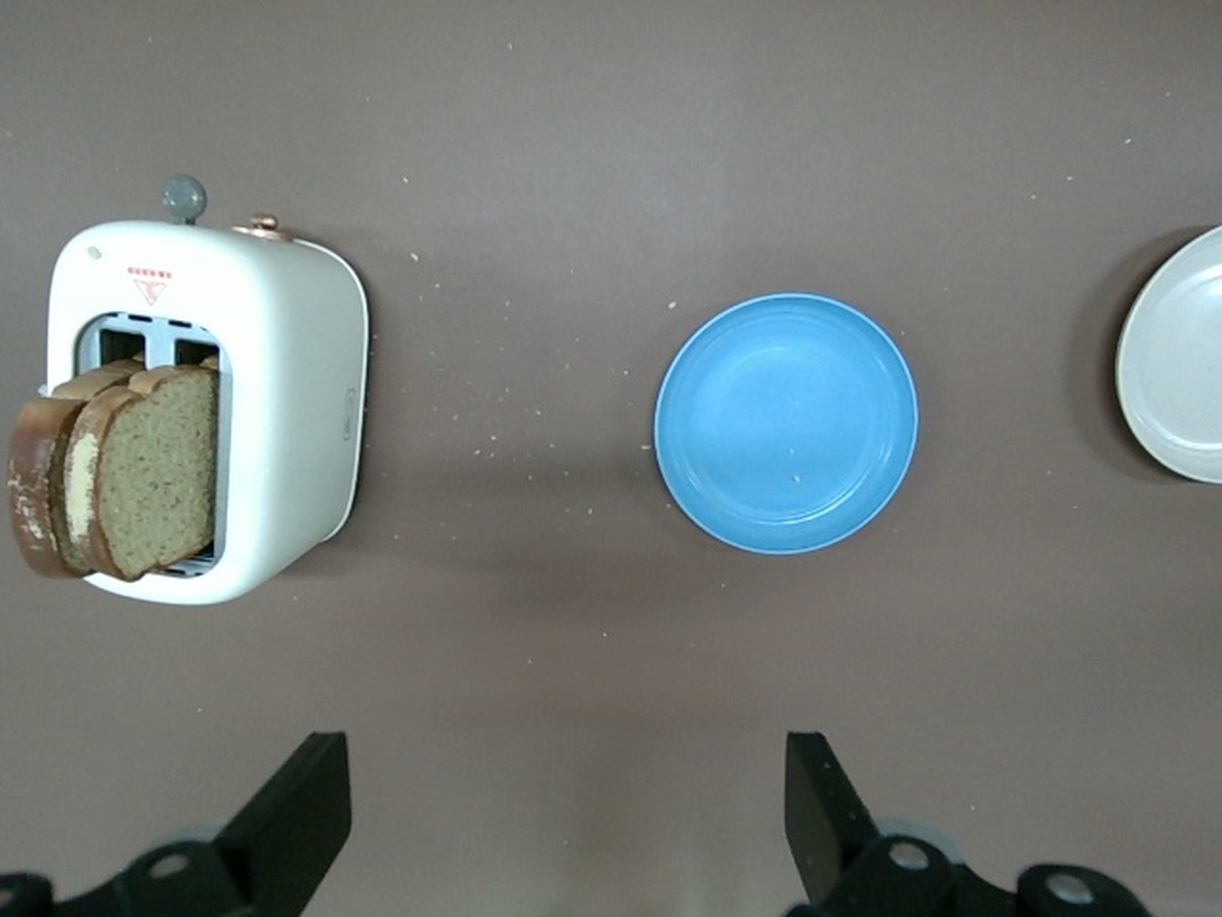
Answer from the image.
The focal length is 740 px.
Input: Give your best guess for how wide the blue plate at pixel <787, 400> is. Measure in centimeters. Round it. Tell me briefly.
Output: The blue plate at pixel <787, 400> is roughly 20 centimeters across.
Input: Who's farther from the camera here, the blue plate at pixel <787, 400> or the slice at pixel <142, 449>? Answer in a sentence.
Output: Of the blue plate at pixel <787, 400> and the slice at pixel <142, 449>, the one with the larger depth is the blue plate.
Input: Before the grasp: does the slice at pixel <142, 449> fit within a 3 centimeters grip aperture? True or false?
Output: false
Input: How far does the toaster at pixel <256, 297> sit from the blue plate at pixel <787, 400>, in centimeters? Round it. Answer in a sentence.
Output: The distance of the blue plate at pixel <787, 400> from the toaster at pixel <256, 297> is about 37 centimeters.
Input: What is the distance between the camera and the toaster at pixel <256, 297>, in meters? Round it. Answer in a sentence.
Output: The estimated depth of the toaster at pixel <256, 297> from the camera is 0.41 meters.
